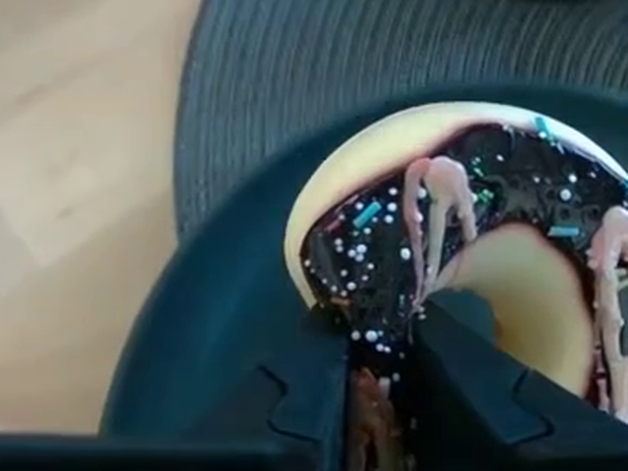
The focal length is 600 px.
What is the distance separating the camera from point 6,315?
155mm

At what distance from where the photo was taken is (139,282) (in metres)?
0.160

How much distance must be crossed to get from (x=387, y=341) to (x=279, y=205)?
0.068 metres

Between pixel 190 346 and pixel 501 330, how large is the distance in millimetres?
71

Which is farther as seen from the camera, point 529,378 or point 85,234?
point 85,234

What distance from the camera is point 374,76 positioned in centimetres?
18.0

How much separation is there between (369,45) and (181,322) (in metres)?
0.103

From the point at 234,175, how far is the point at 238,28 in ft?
0.166

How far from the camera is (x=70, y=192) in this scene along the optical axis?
0.543ft

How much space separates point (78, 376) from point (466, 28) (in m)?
0.155

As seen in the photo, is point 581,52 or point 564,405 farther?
point 581,52

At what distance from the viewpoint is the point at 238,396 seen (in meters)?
0.067

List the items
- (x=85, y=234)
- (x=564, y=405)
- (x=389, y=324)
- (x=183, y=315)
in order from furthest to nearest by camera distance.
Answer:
(x=85, y=234)
(x=183, y=315)
(x=389, y=324)
(x=564, y=405)

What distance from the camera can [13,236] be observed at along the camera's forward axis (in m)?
0.161

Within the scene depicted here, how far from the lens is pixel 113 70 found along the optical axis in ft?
0.584

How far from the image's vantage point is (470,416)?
0.064m

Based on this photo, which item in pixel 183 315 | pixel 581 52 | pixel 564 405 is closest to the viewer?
pixel 564 405

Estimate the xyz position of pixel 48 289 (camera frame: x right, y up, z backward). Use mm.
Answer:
(-71, -14, -158)

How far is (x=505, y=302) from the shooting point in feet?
0.347

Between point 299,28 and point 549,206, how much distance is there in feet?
0.368

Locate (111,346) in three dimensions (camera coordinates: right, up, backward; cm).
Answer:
(-5.3, -2.9, -15.5)

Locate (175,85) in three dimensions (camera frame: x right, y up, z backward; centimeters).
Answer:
(-4.2, 4.6, -17.9)
